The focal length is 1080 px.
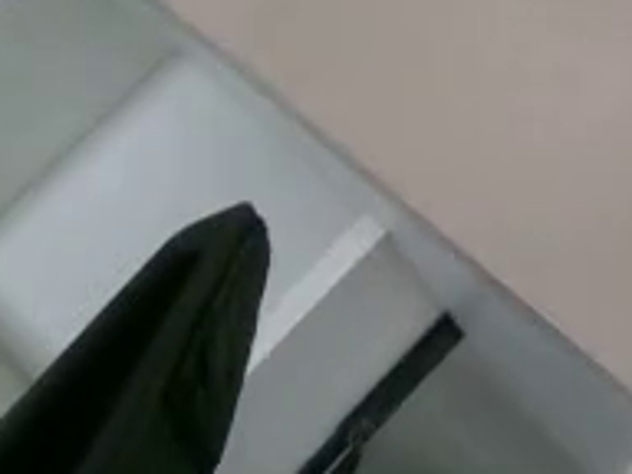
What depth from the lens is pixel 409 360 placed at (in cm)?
69.1

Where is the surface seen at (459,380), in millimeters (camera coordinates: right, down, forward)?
(143, 144, 1070)

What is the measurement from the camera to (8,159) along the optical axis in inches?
32.58

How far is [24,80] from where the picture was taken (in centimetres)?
79.5

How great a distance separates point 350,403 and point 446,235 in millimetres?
438

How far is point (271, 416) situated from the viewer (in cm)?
63.1

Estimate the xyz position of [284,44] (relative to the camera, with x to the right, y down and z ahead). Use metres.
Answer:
(-0.007, -0.050, 0.293)

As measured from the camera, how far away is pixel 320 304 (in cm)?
58.8

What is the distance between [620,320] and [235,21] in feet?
0.437

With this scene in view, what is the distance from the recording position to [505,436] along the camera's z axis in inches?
41.49

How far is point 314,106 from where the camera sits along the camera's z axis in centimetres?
28.3

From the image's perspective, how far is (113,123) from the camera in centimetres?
83.9

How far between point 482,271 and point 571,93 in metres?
0.049

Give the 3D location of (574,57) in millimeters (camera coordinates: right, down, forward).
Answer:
(63, -45, 261)

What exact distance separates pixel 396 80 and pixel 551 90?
0.040 meters

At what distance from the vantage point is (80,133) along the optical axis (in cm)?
84.9
